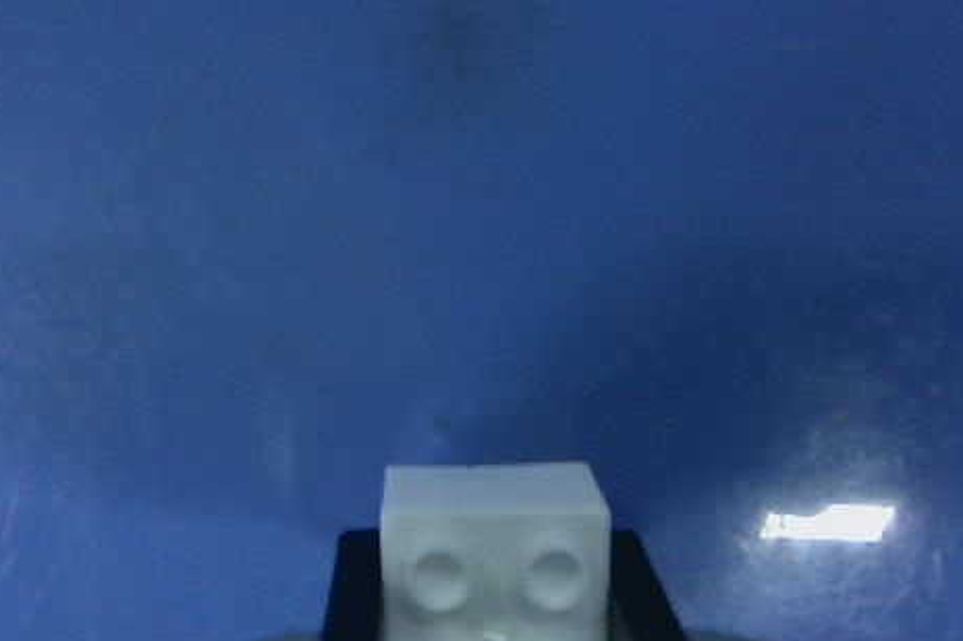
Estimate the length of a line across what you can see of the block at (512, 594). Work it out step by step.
True size ≈ 3.3 cm
Edge pixels: (384, 594), (607, 594)
Size in the image = 607 - 384 = 223 px
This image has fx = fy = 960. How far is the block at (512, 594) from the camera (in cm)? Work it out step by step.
Distance from the camera = focal length × true size / size in the image = 960 × 3.3 / 223 = 14.2 cm
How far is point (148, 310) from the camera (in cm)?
16.3
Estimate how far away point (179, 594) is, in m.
0.167
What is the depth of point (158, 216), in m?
0.161
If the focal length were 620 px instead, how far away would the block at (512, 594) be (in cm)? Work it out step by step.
Distance from the camera = focal length × true size / size in the image = 620 × 3.3 / 223 = 9.2 cm
